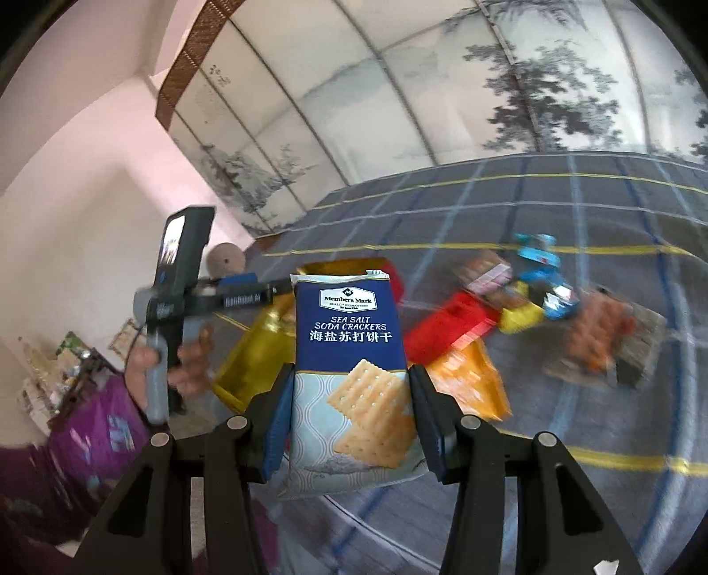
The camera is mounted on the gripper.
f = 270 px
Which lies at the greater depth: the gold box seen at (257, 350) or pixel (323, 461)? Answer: The gold box seen at (257, 350).
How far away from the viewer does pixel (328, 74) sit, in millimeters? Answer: 891 mm.
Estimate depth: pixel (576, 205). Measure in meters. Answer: 0.267 m.
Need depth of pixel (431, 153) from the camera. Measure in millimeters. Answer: 1027 mm.
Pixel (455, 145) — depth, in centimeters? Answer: 92.9 cm.
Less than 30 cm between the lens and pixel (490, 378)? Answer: Yes.
